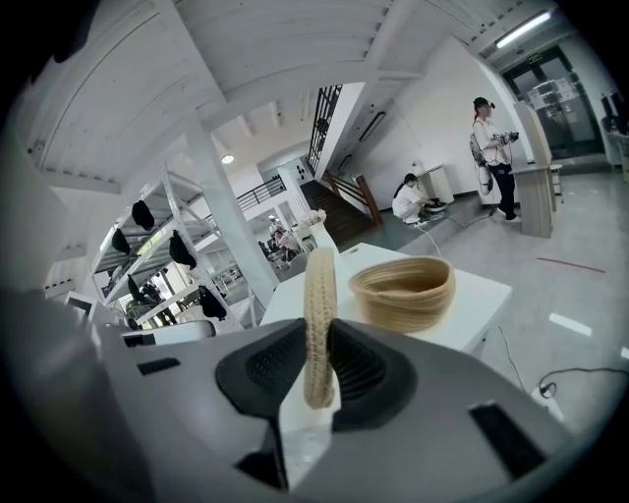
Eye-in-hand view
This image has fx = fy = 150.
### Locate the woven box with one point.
(403, 290)

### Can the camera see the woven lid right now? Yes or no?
yes

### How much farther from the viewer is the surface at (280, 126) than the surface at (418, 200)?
3.27 m

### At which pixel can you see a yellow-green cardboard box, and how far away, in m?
no yellow-green cardboard box visible

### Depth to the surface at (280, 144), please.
5.59 m

